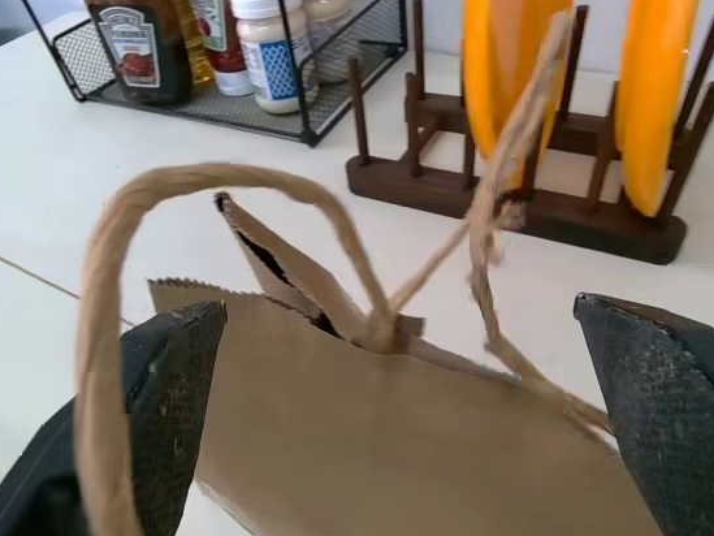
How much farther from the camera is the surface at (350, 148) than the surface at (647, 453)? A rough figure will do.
333 mm
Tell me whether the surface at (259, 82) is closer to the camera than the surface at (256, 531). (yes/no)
no
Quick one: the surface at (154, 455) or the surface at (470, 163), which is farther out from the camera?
the surface at (470, 163)
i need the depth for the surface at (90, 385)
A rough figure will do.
63 mm
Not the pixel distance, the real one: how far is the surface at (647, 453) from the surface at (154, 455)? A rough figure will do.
73 mm
